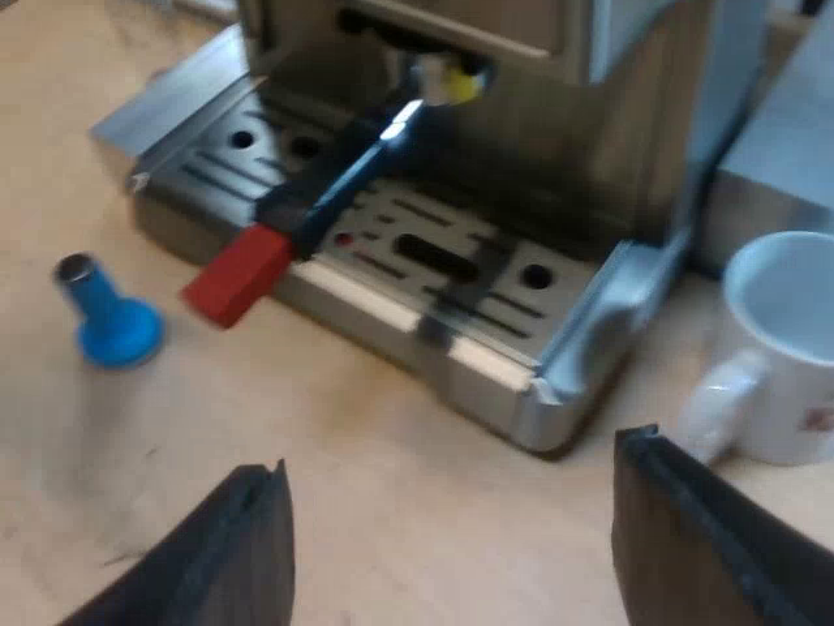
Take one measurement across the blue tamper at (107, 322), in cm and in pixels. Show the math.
Physical size ~ 7.1 cm
Edge pixels: (55, 280), (149, 356)
Size in the image = sqrt((149 - 55)**2 + (356 - 280)**2) = 121 px
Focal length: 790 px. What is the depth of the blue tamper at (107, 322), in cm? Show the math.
Depth = focal length * physical size / size in the image = 790 * 7.1 / 121 = 46.4 cm
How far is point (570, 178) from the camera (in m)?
0.456
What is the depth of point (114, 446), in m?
0.458
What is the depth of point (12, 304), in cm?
52.6
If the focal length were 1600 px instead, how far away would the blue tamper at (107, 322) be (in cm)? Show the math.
Depth = focal length * physical size / size in the image = 1600 * 7.1 / 121 = 93.9 cm
